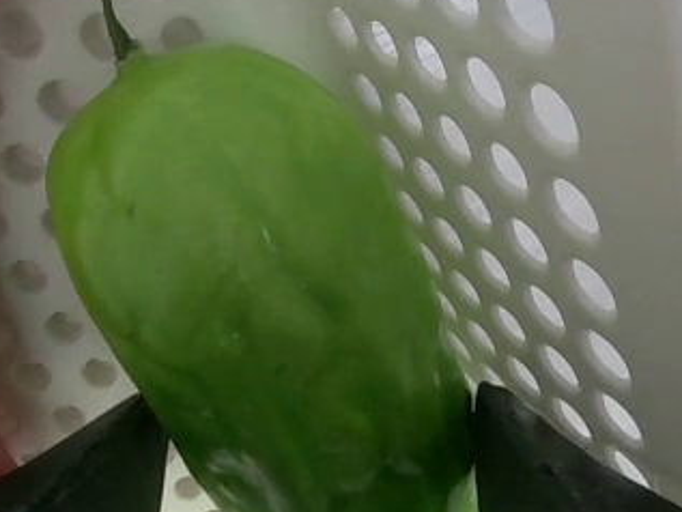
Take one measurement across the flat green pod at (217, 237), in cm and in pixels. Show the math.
True span: about 4.4 cm
Edge pixels: (85, 300), (379, 162)
Span in pixels = sqrt((379 - 85)^2 + (300 - 162)^2) = 325 px
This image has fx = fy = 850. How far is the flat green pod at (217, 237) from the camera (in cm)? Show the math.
Depth = focal length * true span / span in pixels = 850 * 4.4 / 325 = 11.5 cm
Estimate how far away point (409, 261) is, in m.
0.12
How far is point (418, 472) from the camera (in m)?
0.13
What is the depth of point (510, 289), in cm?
12.4
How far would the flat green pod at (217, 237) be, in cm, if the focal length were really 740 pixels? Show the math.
Depth = focal length * true span / span in pixels = 740 * 4.4 / 325 = 10.0 cm
